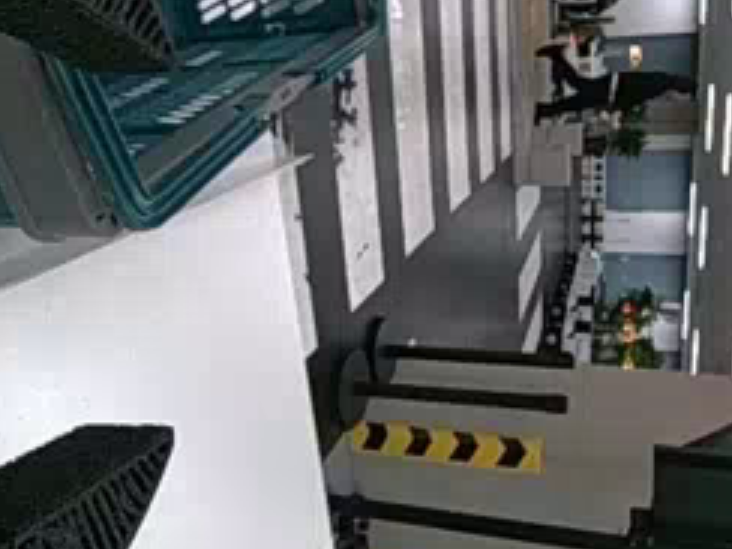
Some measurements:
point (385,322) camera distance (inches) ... 121.9
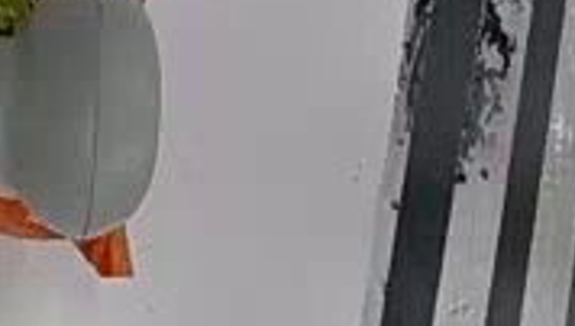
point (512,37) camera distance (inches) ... 103.2
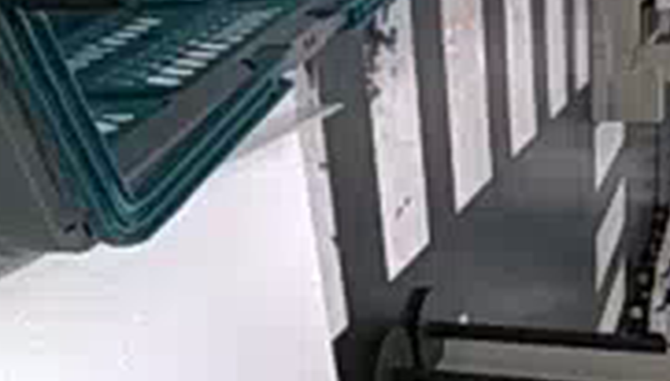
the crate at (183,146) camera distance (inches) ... 10.0
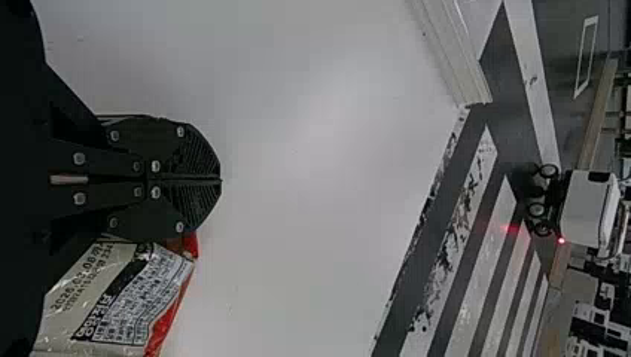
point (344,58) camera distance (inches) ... 11.8
